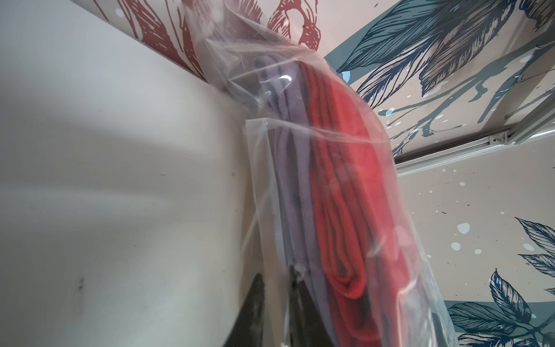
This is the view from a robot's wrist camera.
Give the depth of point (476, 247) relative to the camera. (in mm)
The camera is 607mm from point (476, 247).

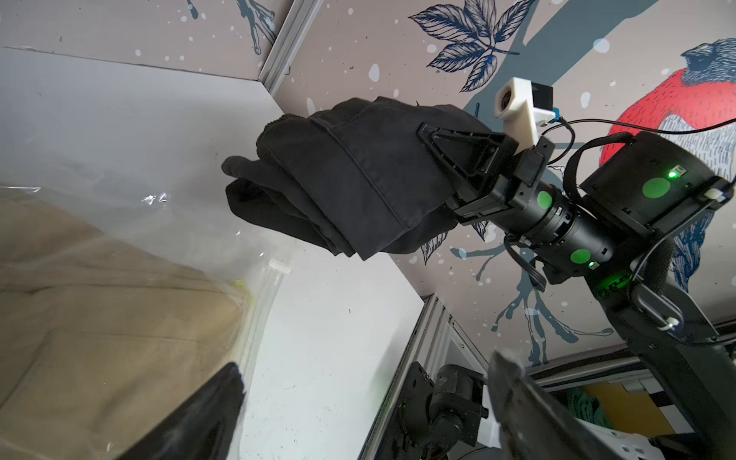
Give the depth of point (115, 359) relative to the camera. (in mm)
The camera is 205mm from point (115, 359).

